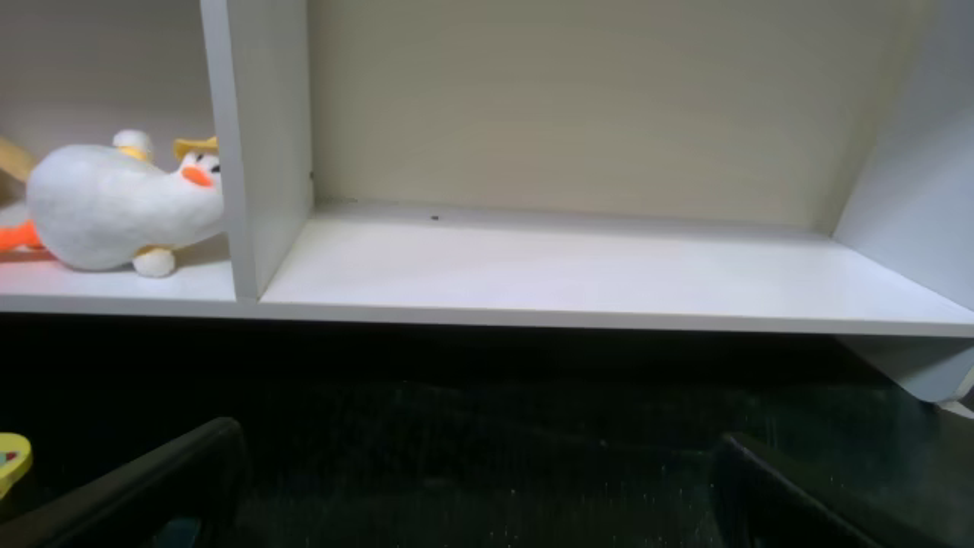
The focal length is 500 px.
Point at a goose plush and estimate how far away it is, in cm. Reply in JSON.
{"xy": [116, 212], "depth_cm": 28.7}
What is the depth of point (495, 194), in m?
0.494
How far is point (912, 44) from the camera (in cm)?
45.3
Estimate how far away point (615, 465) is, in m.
0.334
